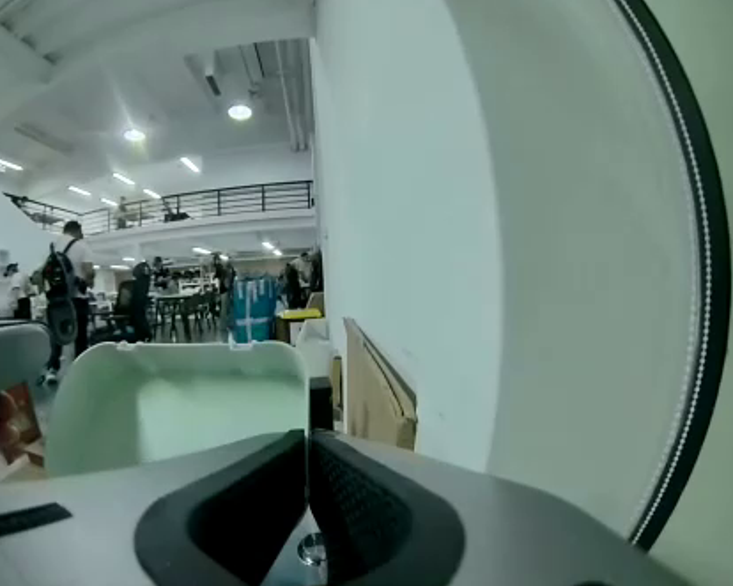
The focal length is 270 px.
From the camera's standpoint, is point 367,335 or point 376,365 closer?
point 376,365

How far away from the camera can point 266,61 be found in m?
4.140

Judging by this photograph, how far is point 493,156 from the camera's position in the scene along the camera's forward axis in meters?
0.109

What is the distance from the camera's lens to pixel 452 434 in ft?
0.520

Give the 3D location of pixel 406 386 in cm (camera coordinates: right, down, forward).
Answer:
(4.2, 9.5, 26.9)

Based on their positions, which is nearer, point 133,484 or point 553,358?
point 133,484

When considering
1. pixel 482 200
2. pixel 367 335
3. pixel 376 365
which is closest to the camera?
pixel 482 200

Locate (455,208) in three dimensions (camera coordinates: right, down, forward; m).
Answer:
(0.053, -0.049, 0.152)

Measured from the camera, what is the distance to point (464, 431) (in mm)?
144

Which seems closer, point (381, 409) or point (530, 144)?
point (530, 144)

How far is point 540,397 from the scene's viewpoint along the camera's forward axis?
0.107 m

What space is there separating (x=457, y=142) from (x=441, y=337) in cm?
12.1

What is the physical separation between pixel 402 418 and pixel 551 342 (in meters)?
0.150

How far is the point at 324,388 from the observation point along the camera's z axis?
1.111ft

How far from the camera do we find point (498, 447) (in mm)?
117

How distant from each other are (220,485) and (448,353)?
0.486 ft

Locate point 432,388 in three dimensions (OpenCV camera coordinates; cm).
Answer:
(5.1, 7.1, 19.6)

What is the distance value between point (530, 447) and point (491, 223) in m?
0.105

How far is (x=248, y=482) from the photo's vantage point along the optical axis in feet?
0.216

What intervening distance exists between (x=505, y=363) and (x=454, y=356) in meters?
0.050

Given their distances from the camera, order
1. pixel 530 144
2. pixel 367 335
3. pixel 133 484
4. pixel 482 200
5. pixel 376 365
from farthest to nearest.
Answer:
pixel 367 335 > pixel 376 365 > pixel 482 200 > pixel 530 144 > pixel 133 484

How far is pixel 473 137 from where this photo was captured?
12.1 cm
